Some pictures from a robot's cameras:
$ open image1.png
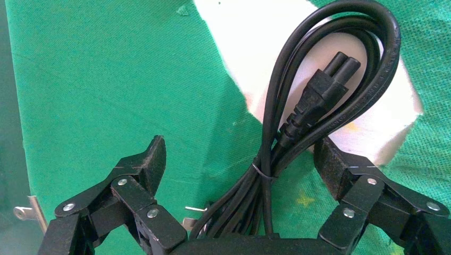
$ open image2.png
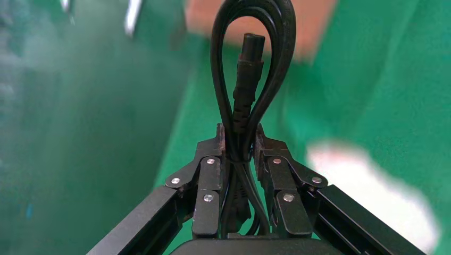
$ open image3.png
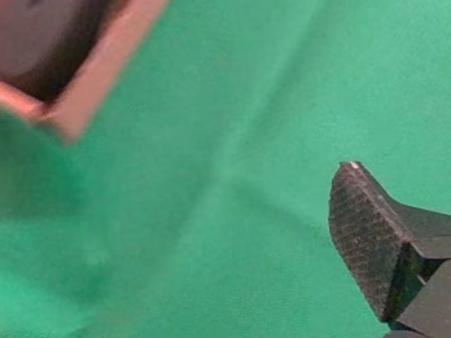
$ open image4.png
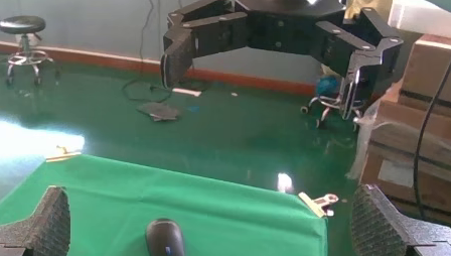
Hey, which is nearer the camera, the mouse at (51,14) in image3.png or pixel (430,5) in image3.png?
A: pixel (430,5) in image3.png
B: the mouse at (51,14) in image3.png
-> B
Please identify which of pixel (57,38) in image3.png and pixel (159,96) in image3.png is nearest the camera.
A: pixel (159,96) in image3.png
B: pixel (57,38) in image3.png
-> B
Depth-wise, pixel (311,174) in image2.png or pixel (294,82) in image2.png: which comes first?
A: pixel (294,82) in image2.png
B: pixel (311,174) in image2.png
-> B
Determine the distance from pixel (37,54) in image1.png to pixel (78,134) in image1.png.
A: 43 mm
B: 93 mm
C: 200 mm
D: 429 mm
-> B
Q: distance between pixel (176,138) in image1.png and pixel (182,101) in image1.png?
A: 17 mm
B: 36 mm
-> B
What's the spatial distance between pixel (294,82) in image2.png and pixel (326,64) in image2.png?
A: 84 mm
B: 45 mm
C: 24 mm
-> B
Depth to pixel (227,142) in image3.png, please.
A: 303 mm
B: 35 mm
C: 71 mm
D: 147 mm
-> A
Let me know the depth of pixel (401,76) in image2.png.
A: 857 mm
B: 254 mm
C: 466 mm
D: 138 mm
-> B
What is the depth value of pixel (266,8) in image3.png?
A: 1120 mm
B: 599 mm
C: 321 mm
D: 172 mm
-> C
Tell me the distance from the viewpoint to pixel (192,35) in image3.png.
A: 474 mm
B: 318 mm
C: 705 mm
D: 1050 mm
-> B
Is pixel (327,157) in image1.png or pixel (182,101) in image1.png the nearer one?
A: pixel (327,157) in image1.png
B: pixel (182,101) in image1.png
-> A
